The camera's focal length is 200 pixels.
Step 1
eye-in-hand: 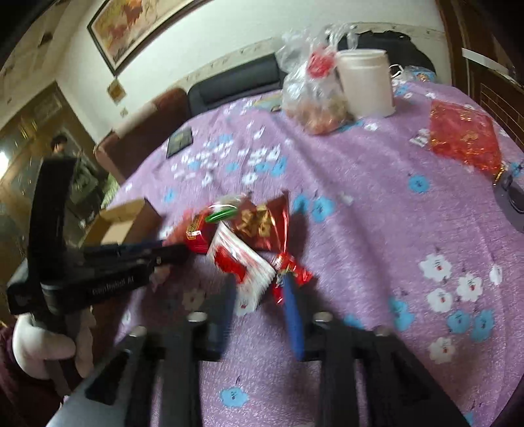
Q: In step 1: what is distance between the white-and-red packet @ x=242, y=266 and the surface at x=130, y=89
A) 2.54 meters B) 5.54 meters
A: A) 2.54 meters
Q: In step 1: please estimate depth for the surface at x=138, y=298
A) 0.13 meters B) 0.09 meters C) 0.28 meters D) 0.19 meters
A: D) 0.19 meters
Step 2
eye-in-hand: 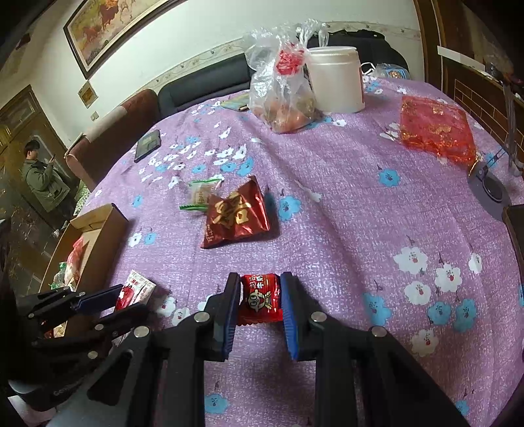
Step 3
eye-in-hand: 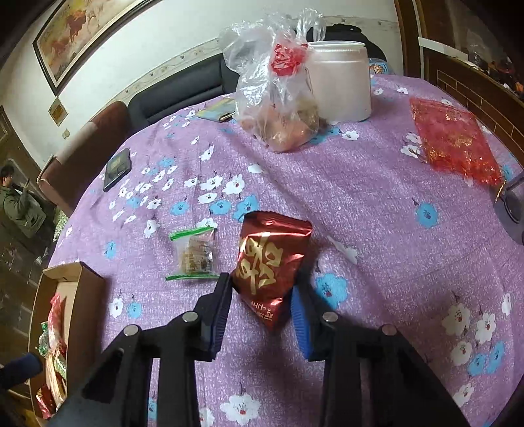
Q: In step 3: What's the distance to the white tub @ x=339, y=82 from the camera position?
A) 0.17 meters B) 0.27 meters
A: A) 0.17 meters
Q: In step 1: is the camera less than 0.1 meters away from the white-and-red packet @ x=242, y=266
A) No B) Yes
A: A) No
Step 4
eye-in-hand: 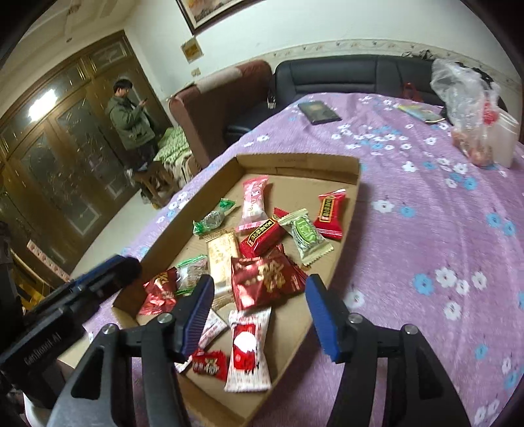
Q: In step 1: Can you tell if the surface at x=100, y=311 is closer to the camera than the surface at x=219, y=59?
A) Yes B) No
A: A) Yes
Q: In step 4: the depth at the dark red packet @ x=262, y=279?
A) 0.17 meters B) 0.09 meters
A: A) 0.17 meters
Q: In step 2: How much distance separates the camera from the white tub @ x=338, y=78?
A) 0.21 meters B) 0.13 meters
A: A) 0.21 meters
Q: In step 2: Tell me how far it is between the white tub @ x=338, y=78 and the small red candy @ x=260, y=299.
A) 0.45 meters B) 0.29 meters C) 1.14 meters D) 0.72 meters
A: B) 0.29 meters
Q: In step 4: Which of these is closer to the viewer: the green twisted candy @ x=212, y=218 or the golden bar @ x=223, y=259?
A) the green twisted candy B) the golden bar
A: B) the golden bar
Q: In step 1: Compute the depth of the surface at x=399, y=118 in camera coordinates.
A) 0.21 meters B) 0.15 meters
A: A) 0.21 meters
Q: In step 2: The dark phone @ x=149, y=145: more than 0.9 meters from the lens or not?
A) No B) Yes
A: A) No
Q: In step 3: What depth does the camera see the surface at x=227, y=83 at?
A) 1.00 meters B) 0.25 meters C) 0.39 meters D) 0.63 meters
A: A) 1.00 meters
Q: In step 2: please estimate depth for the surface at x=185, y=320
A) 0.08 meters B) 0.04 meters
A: A) 0.08 meters
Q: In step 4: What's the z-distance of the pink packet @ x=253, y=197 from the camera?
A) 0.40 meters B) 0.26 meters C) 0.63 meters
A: B) 0.26 meters
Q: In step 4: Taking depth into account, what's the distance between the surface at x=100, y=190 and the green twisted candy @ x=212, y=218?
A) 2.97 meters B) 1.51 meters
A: A) 2.97 meters
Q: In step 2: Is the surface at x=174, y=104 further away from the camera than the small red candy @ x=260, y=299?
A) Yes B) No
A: A) Yes
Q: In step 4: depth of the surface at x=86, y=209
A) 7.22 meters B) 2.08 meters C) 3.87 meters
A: B) 2.08 meters
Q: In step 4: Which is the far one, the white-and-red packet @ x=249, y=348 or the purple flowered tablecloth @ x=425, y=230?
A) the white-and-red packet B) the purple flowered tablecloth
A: B) the purple flowered tablecloth
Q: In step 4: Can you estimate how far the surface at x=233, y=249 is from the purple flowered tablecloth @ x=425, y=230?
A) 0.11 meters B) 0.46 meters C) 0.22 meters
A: C) 0.22 meters
